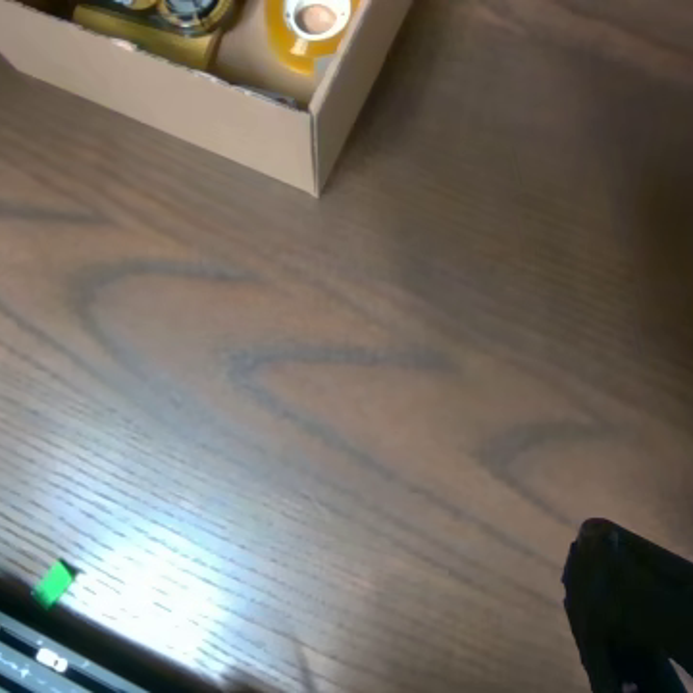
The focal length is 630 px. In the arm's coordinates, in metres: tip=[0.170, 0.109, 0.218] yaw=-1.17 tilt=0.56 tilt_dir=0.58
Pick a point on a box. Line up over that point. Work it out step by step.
Box: pixel (283, 137)
Spot straight below the gripper: (307, 465)
Offset right in the image ≈ -0.007 m
Offset up in the image ≈ 0.144 m
Image right, in the arm's axes = (cos(yaw), sin(yaw)) = (cos(-1.17), sin(-1.17)) = (0.390, -0.921)
Image up, in the arm's axes = (-sin(yaw), cos(yaw)) = (0.921, 0.390)
Move = offset right × image right + offset up × image up = -0.007 × (0.390, -0.921) + 0.144 × (0.921, 0.390) = (0.130, 0.063) m
New position = tip + move = (0.170, 0.109) + (0.130, 0.063) = (0.300, 0.172) m
Length of the move = √(0.130² + 0.063²) = 0.144 m
Lined up before moving (within 0.02 m)? 0.144 ≥ 0.02, so no
